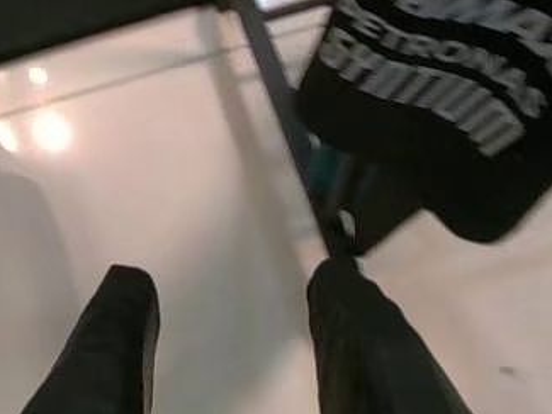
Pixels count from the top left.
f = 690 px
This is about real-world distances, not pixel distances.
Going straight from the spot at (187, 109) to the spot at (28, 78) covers 8.3 inches.
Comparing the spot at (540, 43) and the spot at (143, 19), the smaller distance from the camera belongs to the spot at (540, 43).
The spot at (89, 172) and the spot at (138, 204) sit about 2.9 inches from each other.
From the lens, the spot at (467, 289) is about 28.3 inches away.
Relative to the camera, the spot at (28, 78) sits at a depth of 32.7 inches.
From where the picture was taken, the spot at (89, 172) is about 30.7 inches away.
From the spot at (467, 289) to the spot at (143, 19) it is 19.5 inches.
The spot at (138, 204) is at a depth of 30.0 inches.
